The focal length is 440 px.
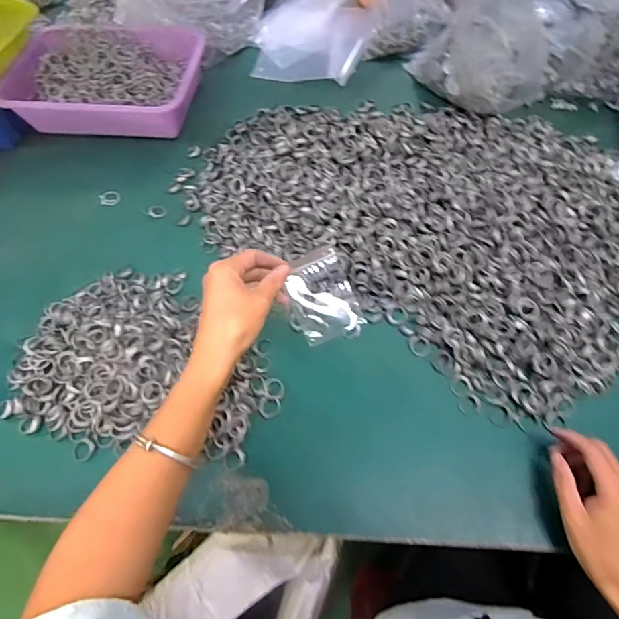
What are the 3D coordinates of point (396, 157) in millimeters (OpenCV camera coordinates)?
(131, -228, 637)

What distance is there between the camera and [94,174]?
72.2 centimetres

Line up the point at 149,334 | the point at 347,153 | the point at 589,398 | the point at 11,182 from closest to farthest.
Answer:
the point at 589,398, the point at 149,334, the point at 347,153, the point at 11,182

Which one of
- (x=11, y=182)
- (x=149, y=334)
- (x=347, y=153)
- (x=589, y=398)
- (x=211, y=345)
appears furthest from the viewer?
(x=11, y=182)

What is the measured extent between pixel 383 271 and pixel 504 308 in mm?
152

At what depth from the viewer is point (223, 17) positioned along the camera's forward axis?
84.5cm

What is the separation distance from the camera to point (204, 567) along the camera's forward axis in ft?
1.636

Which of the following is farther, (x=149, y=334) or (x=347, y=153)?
(x=347, y=153)

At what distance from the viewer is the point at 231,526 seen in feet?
1.481

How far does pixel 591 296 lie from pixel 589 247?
7.0 cm

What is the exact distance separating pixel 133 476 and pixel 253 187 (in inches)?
15.85

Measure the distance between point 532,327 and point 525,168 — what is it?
22.7 cm

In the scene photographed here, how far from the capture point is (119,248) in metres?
0.647

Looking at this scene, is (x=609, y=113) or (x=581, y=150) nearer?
(x=581, y=150)

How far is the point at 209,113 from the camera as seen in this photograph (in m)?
0.771

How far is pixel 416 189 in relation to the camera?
59.3 cm

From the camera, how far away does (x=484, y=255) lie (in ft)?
1.709

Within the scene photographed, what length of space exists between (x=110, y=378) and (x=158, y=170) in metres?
0.363

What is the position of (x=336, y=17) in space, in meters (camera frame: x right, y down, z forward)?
(0.059, -0.605, 0.878)

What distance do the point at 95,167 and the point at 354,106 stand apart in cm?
43.9

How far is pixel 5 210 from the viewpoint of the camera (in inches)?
27.43

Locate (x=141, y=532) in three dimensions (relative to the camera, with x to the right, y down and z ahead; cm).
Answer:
(-12.3, 16.4, 34.5)

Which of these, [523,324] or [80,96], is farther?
[80,96]
